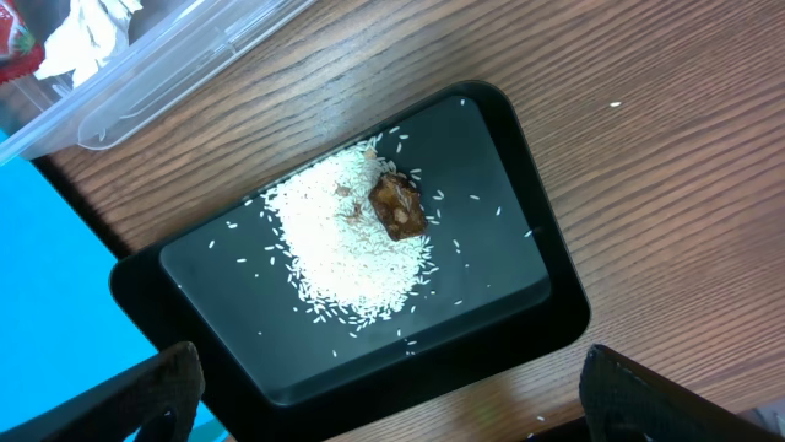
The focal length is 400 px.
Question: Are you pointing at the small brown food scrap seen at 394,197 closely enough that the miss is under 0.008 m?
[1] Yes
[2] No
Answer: 2

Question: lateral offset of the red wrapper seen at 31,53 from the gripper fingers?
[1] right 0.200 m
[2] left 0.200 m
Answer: 2

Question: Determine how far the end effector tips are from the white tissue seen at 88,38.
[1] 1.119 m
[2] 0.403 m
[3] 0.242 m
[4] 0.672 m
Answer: 3

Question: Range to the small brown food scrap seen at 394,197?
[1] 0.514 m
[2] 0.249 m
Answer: 2

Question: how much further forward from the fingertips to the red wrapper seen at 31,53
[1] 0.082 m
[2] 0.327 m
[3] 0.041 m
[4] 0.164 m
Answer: 4

